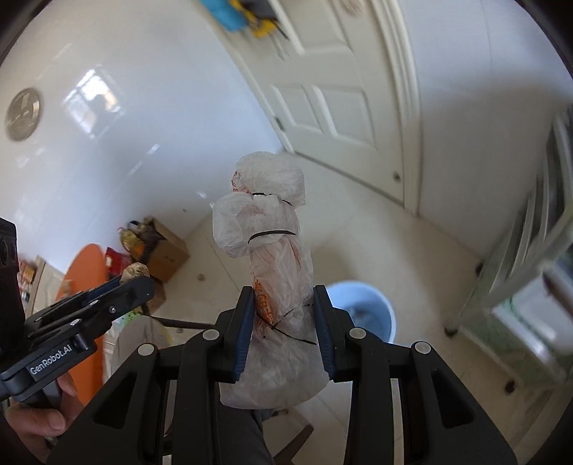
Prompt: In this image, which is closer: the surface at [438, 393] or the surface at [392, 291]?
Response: The surface at [438, 393]

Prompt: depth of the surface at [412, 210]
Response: 0.839 m

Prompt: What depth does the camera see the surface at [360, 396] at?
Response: 0.047 m

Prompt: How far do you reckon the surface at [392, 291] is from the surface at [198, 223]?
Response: 1.251 m

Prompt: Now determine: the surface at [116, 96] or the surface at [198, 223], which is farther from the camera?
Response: The surface at [198, 223]

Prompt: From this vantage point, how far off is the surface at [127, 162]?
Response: 0.965 m

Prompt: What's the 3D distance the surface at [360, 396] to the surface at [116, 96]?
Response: 1.348 m

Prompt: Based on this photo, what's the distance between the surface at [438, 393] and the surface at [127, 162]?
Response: 1.374 m

